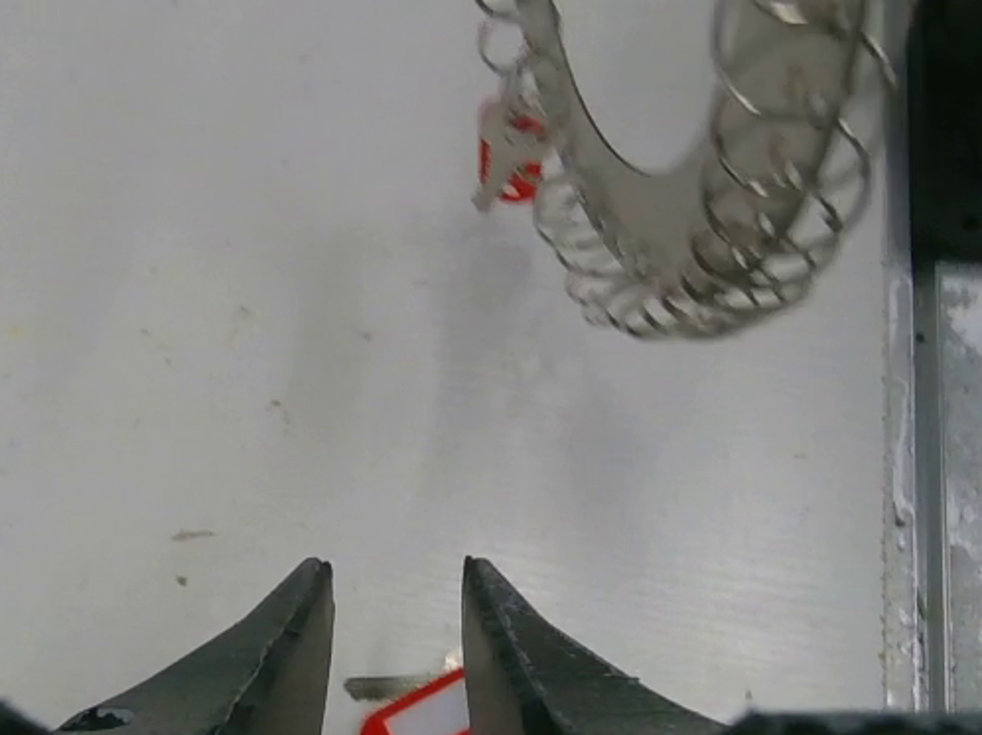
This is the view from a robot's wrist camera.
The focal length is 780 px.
From the camera's angle, does the keys located at [415, 724] head right if it's pushed at the metal rail located at [959, 493]?

Yes.

If the photo were cut vertically halfway between the keys located at [415, 724] and the metal rail located at [959, 493], would the keys located at [415, 724] be on the right or left piece?

Left.

